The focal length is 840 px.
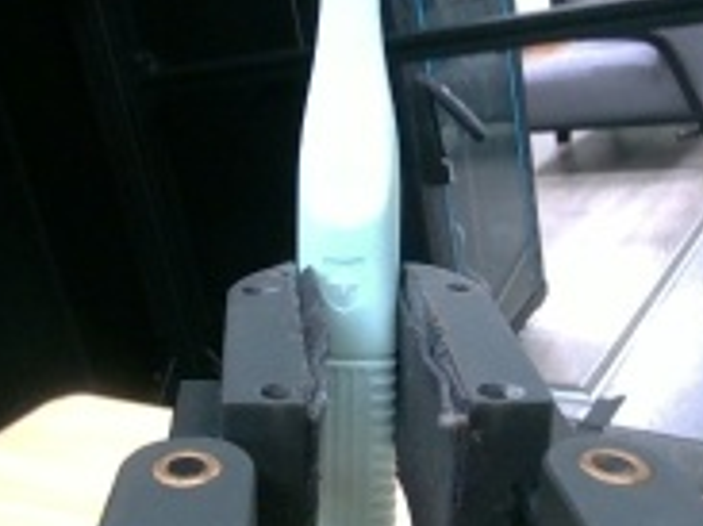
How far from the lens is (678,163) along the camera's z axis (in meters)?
3.21

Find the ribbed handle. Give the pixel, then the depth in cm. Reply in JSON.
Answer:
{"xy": [355, 470], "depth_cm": 9.7}

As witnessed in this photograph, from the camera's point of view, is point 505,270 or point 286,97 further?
point 505,270

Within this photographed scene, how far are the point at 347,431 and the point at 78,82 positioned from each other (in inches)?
50.61

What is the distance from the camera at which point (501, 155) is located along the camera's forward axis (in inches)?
70.59

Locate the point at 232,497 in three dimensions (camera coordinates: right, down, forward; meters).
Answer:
(-0.009, 0.019, 0.065)

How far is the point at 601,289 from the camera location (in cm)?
222.1

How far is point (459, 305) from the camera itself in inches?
3.68

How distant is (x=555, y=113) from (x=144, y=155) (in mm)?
2146

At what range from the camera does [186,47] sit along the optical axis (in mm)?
1290

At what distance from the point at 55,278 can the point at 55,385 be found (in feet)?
0.59

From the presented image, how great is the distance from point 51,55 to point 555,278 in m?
1.53

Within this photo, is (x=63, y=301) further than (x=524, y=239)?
No

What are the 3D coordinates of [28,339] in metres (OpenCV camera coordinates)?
(-0.518, 0.123, 1.299)

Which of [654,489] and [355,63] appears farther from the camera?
[355,63]

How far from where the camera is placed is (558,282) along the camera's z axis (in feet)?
7.64

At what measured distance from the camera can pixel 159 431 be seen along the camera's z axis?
502mm

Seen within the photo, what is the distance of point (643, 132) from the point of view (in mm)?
3720
